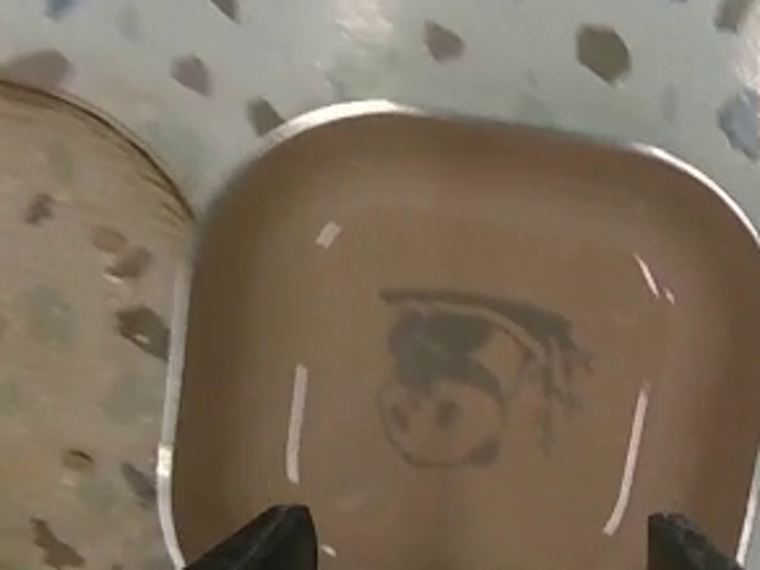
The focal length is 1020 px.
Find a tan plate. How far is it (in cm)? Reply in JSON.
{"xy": [480, 342], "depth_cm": 27.3}
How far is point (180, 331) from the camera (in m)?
0.24
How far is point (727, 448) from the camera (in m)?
0.26
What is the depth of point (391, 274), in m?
0.27
